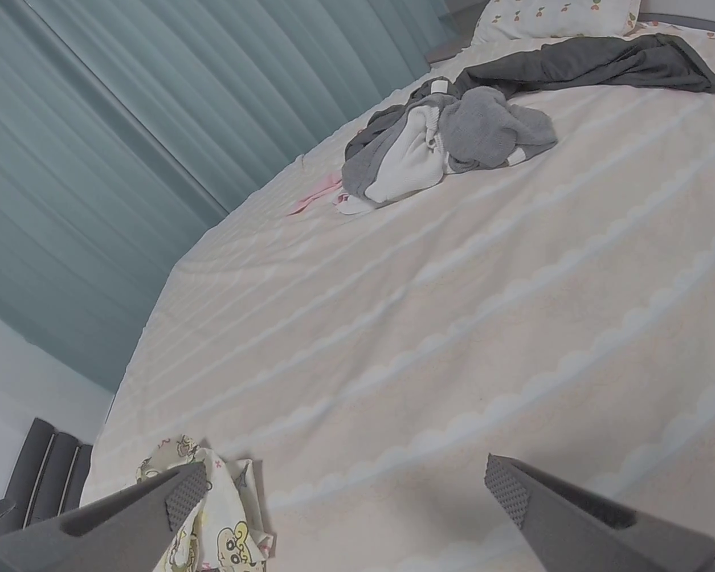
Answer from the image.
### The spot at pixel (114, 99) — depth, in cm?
I'd say 98.0 cm.

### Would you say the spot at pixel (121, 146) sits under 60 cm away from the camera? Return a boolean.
False

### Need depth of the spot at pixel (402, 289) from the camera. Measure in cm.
Roughly 30.5 cm.

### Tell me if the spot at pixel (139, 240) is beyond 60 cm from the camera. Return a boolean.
True

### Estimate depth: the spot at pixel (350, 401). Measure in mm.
The camera is 248 mm from the spot at pixel (350, 401).

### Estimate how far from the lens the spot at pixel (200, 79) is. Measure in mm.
Close to 1092 mm.

